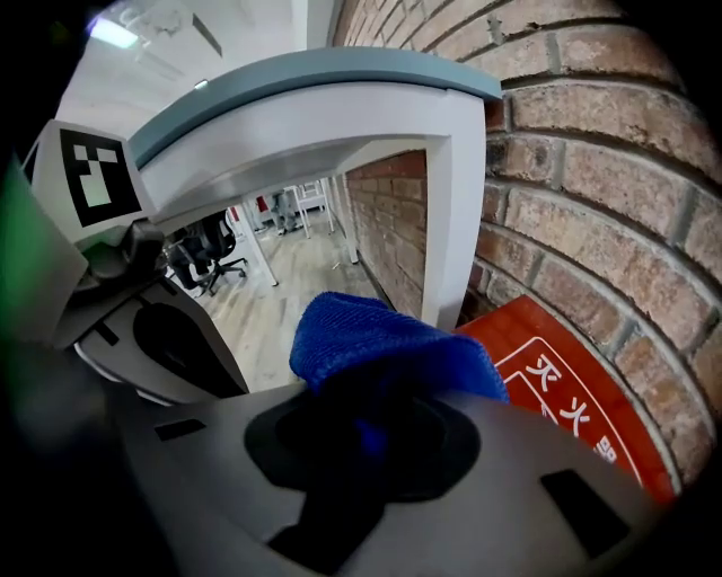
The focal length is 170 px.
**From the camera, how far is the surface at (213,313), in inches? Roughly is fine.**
47 inches.

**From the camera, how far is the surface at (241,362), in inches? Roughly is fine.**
30 inches.

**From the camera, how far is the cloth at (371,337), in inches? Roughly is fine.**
3 inches.

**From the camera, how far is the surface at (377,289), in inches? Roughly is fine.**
42 inches.

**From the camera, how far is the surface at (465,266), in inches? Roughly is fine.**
9 inches.

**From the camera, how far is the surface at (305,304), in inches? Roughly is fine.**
43 inches.

